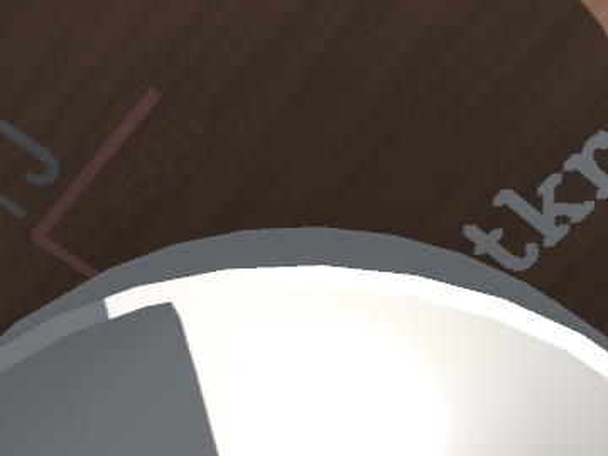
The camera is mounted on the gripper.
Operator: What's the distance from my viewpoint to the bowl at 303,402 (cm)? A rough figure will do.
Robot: 20 cm
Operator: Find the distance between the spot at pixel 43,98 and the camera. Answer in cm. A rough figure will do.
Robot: 17 cm
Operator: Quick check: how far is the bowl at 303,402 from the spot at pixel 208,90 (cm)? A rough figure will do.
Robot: 6 cm
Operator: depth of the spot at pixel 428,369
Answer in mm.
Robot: 192 mm
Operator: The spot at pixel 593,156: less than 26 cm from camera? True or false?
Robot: True
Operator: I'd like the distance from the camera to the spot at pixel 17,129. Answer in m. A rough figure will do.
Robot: 0.17 m
